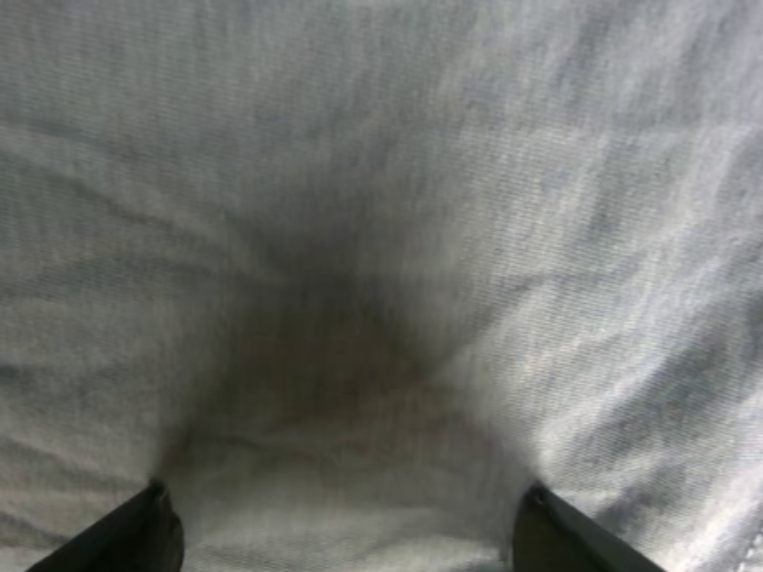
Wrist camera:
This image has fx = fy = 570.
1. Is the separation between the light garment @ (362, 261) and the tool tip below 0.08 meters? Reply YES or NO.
YES
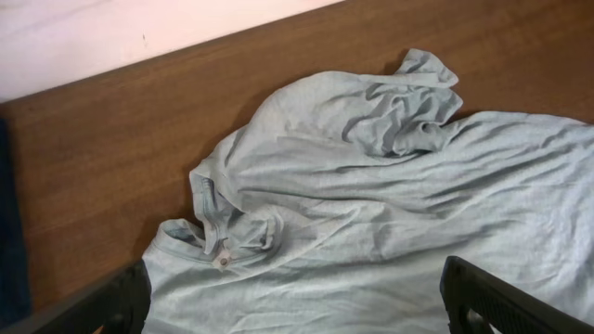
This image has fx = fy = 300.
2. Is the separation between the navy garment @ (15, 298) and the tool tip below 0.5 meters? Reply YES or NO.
YES
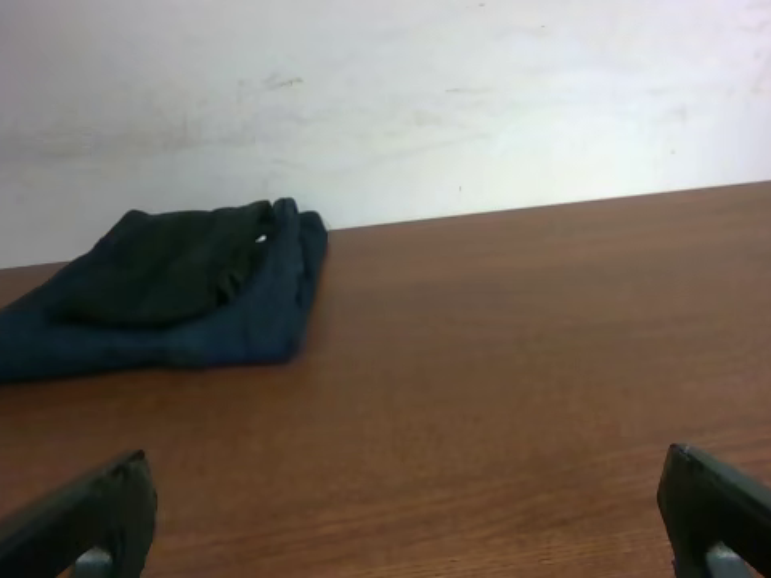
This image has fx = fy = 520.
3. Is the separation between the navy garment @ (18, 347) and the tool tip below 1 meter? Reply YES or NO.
YES
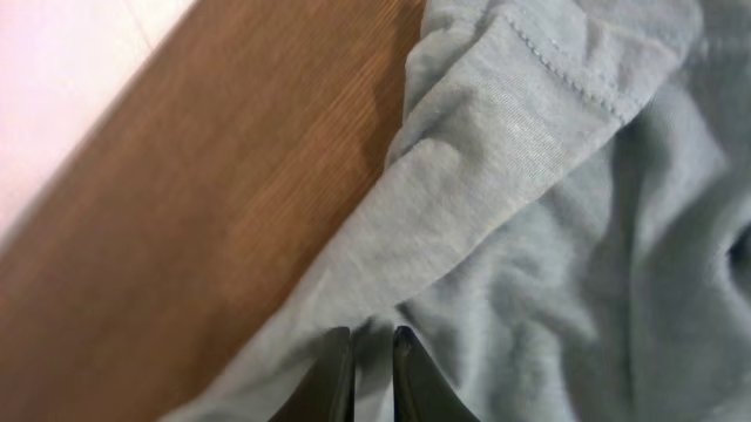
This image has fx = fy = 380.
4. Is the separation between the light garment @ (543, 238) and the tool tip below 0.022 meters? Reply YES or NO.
NO
